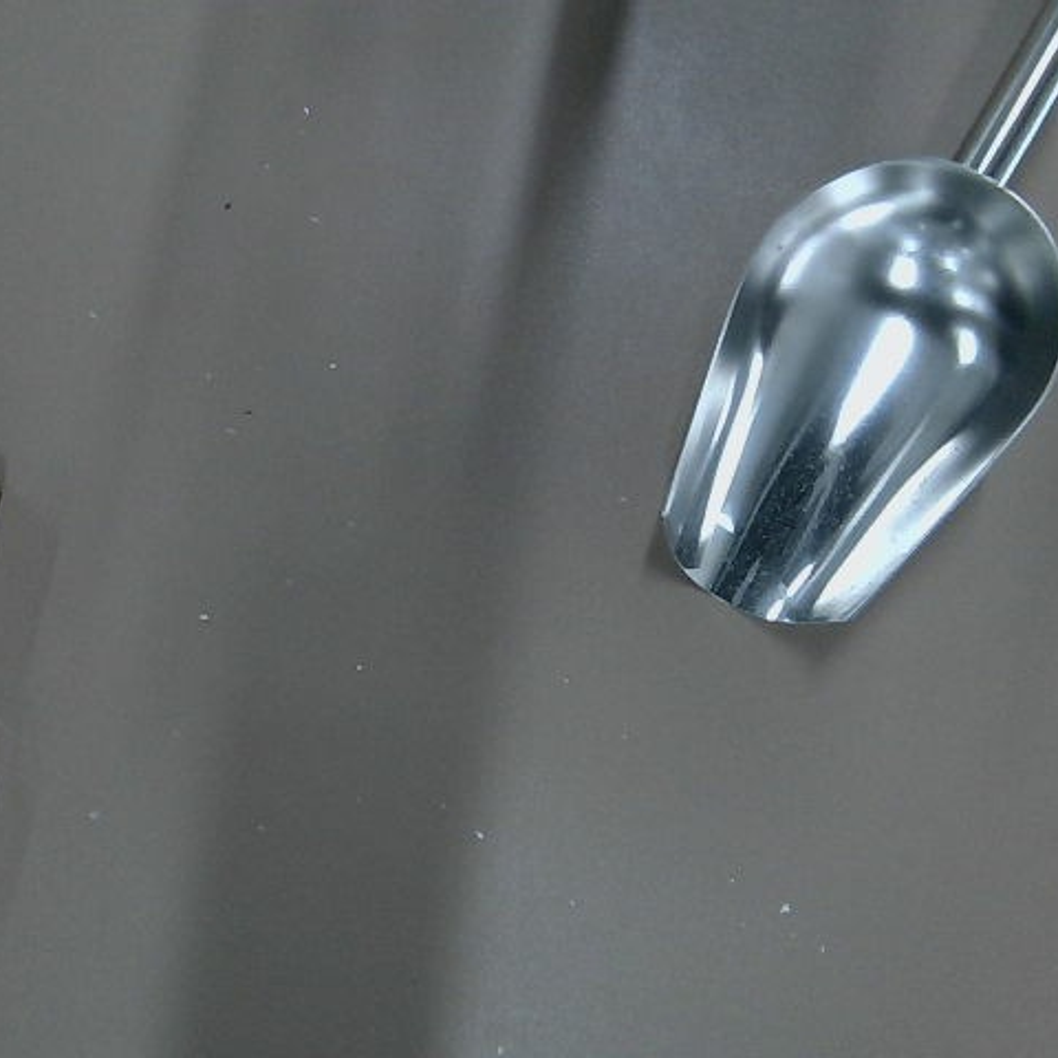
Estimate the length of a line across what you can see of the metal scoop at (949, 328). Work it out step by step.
True size: about 9.7 cm
Edges: (794, 205), (1042, 403)
Size in the image = sqrt((1042 - 794)^2 + (403 - 205)^2) = 317 px
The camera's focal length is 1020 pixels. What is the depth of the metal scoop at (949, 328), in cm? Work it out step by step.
Distance from the camera = focal length * true size / size in the image = 1020 * 9.7 / 317 = 31.2 cm
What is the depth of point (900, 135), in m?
0.35
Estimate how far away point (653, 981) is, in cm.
33.6
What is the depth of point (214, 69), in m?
0.36
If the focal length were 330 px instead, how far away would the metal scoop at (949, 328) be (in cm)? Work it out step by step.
Distance from the camera = focal length * true size / size in the image = 330 * 9.7 / 317 = 10.1 cm
